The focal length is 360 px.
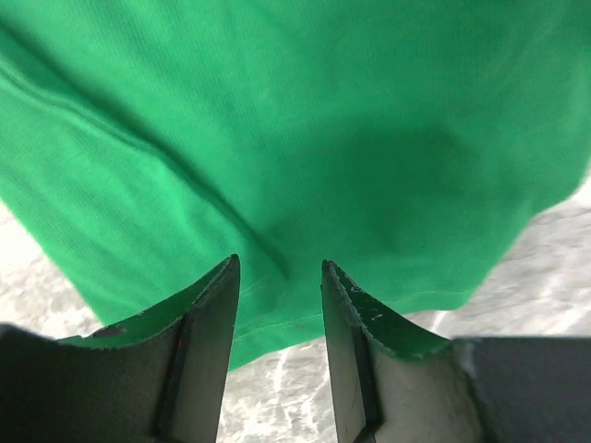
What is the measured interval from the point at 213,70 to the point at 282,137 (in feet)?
0.12

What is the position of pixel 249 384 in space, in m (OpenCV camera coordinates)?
(-0.027, 0.097, 0.217)

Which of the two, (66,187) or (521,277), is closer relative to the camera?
(66,187)

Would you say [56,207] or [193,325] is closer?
[193,325]

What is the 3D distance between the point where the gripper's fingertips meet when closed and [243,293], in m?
0.04

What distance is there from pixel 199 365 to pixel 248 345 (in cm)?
11.2

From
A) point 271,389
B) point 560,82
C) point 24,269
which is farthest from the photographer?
point 271,389

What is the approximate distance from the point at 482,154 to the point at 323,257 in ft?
0.27

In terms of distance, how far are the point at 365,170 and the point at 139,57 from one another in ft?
0.33

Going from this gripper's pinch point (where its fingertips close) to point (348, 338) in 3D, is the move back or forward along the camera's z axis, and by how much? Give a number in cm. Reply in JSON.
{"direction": "back", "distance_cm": 7.0}

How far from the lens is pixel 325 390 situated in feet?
0.73

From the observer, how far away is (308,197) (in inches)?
6.28

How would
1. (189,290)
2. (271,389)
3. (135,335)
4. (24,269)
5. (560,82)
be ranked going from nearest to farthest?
(135,335) → (189,290) → (560,82) → (24,269) → (271,389)

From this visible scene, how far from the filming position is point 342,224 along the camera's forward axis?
16.7 cm

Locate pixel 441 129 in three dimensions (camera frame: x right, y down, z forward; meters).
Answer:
(0.061, -0.039, 0.149)

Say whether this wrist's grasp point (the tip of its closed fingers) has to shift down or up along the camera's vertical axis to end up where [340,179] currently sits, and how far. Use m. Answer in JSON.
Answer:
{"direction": "up", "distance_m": 0.037}

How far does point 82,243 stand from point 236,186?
0.08 metres

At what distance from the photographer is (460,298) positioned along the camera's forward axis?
0.628 ft

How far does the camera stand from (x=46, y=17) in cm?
12.8

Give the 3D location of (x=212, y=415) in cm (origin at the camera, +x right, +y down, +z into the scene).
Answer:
(-2.4, 5.7, 10.7)

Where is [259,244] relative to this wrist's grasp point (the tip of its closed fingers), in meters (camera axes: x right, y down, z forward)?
(-0.011, -0.008, 0.021)

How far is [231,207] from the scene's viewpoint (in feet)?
0.53

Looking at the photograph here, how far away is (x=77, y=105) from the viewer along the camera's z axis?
138mm

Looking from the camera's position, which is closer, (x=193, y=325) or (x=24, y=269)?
(x=193, y=325)

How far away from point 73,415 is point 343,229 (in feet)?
0.44

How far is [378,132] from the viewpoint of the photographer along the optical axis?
14.9cm

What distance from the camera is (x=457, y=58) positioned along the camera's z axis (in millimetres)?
137
